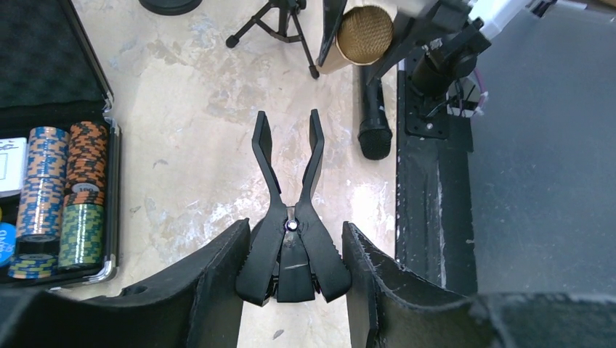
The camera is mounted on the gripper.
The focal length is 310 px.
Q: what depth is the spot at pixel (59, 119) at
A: 0.388 m
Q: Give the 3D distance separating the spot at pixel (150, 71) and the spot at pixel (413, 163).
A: 0.430 m
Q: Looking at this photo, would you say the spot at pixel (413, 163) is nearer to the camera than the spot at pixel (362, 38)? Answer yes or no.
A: No
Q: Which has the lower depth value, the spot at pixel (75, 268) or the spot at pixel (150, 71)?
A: The spot at pixel (75, 268)
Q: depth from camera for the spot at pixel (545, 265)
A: 0.436 m
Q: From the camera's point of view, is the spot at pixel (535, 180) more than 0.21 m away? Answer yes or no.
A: Yes
